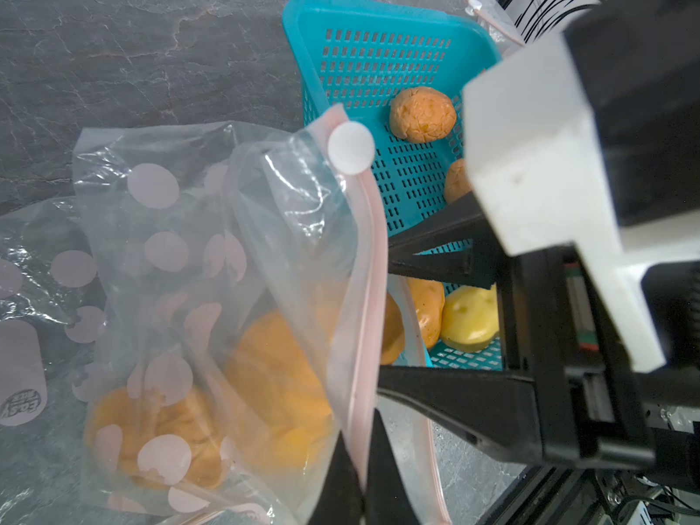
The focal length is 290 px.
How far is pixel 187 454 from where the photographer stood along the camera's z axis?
0.190 meters

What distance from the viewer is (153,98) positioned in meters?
0.290

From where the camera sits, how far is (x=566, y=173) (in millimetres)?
47

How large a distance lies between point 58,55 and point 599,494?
71.9 cm

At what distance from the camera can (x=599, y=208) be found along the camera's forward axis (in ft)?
0.164

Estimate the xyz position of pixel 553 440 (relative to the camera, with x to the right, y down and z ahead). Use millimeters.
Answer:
(59, 49, 83)

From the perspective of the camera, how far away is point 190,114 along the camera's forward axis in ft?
0.979

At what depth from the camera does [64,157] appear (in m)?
0.249

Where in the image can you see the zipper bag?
(261,204)

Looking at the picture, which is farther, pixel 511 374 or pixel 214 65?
pixel 214 65

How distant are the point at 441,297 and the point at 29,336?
314 millimetres

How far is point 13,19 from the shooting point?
26.6 cm

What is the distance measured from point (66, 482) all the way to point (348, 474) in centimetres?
23.9

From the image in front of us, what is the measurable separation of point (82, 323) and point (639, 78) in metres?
0.299

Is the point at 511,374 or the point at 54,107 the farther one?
the point at 54,107

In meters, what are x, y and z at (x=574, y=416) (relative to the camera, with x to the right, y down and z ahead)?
(0.070, 0.045, 0.088)

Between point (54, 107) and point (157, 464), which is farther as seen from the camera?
point (54, 107)

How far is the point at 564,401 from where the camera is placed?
0.285 feet
